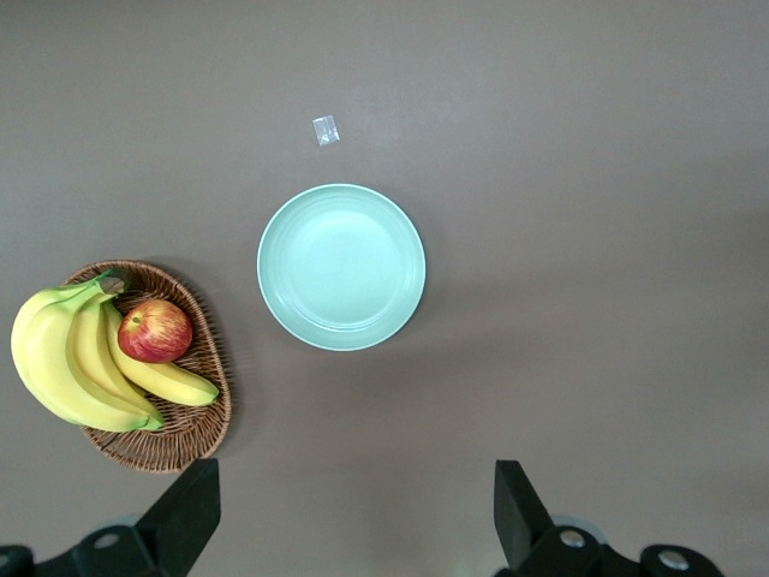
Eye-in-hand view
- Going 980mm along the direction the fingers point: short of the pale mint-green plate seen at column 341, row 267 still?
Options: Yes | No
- No
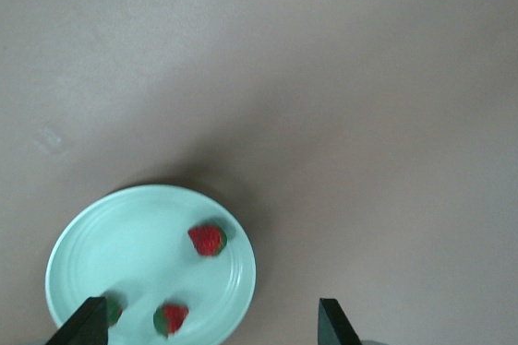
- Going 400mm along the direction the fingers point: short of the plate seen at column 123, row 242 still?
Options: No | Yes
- No
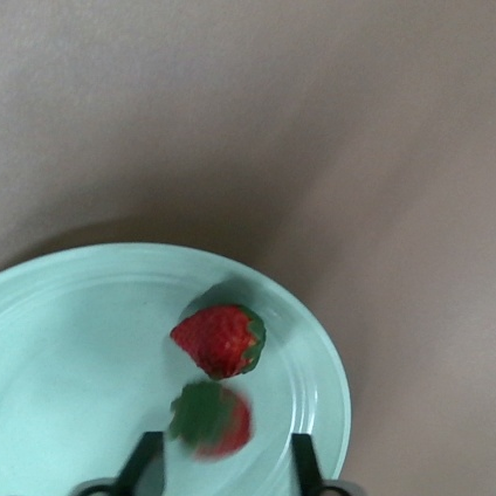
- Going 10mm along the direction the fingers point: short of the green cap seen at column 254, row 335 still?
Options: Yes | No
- Yes
